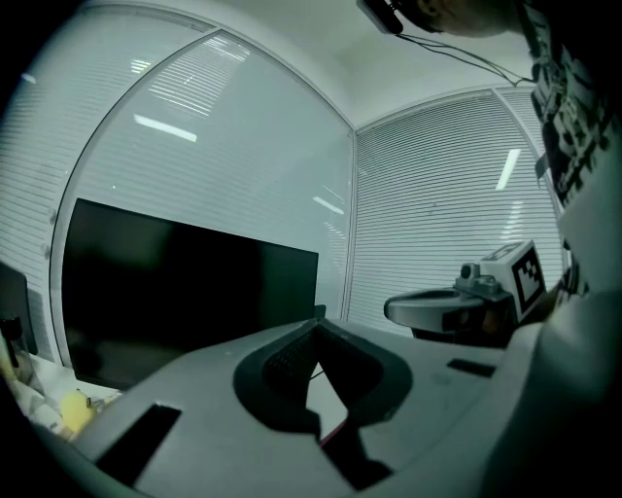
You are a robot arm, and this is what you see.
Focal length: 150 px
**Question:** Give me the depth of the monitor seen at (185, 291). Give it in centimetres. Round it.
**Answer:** 22 centimetres.

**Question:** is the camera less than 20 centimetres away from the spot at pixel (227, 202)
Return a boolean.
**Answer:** False

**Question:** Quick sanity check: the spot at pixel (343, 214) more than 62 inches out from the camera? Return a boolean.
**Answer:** False

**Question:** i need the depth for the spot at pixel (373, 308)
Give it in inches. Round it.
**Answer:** 29 inches.

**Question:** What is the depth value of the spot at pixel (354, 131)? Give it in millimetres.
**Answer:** 1030 millimetres.

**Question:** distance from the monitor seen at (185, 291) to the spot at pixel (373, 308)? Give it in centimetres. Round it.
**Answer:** 81 centimetres.

